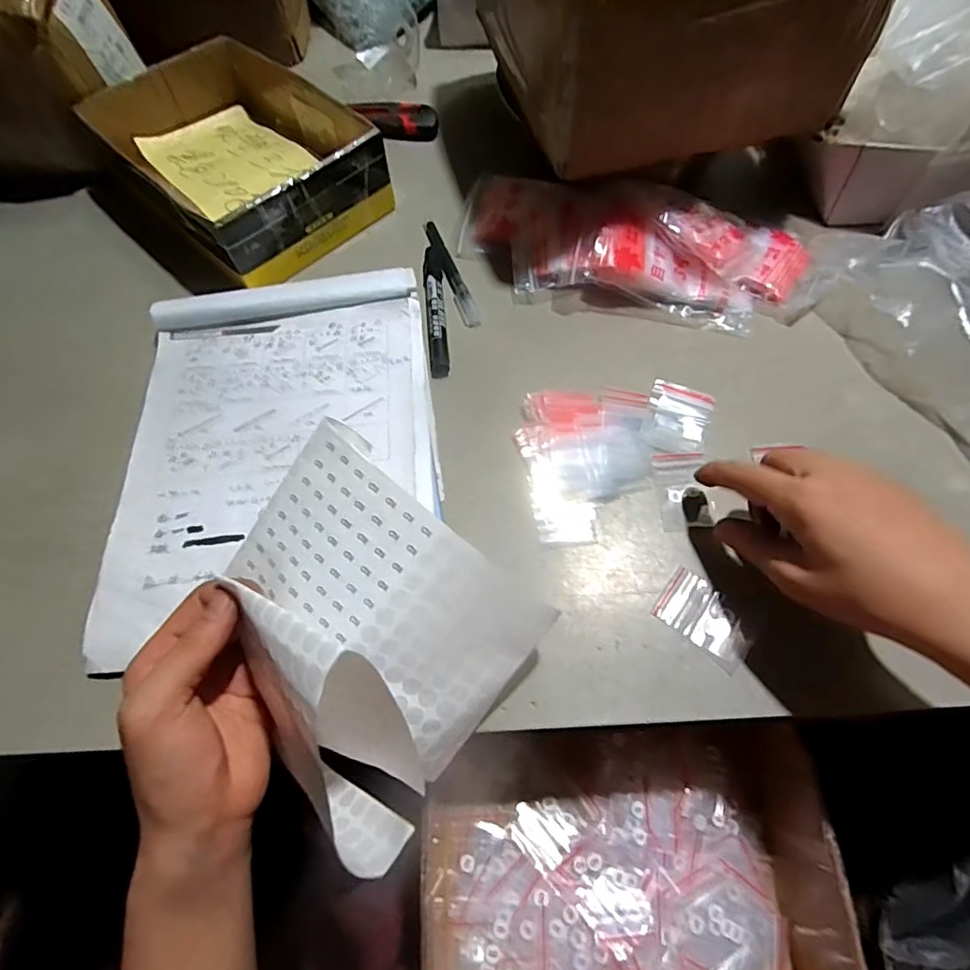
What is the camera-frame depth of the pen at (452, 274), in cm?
49.1
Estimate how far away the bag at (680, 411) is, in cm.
41.8
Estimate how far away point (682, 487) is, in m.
0.385
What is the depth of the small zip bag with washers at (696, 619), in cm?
34.3
